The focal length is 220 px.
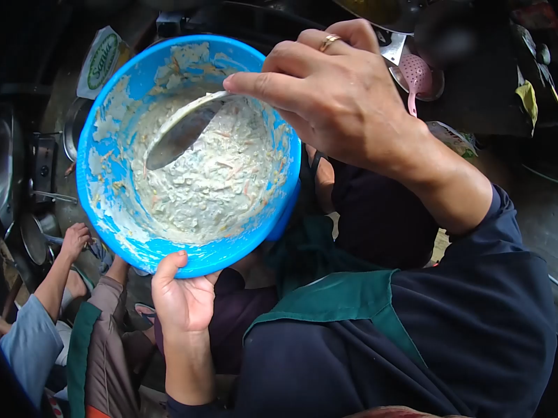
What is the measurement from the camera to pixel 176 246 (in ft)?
0.886

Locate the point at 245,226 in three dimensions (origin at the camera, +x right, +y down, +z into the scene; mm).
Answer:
(-44, 23, 276)

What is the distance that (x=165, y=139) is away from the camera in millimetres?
174

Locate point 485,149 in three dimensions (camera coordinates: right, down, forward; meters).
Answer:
(1.074, -0.337, 0.694)

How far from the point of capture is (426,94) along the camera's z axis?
542 mm

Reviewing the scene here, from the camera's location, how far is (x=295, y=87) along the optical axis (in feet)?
0.347

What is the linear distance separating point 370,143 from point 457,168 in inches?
4.02

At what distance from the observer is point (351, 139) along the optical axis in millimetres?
118

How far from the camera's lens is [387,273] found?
213 millimetres

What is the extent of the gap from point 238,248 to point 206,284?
0.217 feet

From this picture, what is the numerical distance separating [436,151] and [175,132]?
23.0 cm

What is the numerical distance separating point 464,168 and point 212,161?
304mm

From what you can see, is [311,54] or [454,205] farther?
[454,205]

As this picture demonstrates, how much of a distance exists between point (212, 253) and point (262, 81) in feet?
0.667

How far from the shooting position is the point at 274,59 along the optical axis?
0.373 ft

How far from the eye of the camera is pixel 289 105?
11.4 centimetres

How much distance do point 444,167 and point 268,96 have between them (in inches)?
5.81

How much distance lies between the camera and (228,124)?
0.293 m

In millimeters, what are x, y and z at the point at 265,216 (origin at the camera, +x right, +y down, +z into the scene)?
(-16, 9, 254)
